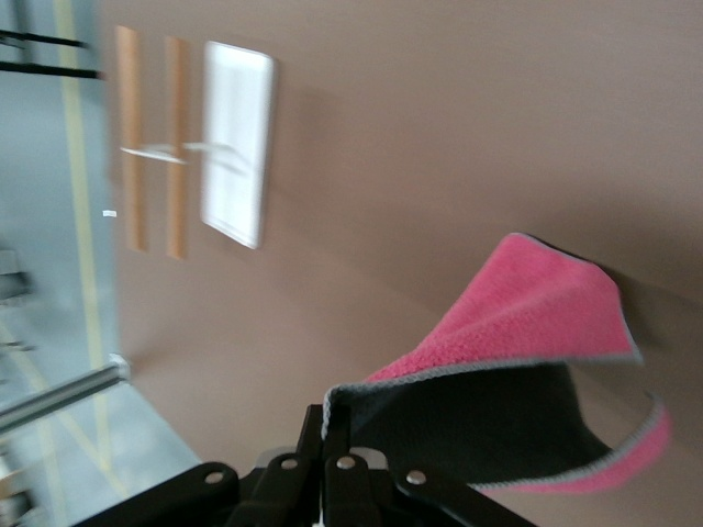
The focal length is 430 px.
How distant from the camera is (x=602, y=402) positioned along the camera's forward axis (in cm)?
35.0

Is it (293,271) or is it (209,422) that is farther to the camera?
(209,422)

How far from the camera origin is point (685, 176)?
278 mm

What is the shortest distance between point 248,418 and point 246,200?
37.9cm

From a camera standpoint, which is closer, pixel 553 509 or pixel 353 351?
pixel 553 509

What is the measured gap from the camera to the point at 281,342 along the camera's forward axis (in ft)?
1.96

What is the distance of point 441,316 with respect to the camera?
0.42 metres

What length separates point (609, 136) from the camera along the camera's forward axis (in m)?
0.30

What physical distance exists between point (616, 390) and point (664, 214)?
144 mm

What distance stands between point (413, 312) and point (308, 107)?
0.25 metres

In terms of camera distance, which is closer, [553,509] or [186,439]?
[553,509]

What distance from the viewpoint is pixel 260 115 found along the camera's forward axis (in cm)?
50.1

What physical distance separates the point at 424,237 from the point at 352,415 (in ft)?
0.87

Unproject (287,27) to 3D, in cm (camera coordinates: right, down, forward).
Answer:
(-7.1, -25.4, 44.7)

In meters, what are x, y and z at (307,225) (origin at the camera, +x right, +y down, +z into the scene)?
(-0.057, -0.051, 0.506)

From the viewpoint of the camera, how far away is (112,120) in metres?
0.73

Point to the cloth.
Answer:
(539, 318)

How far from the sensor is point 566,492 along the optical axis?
38.1 cm
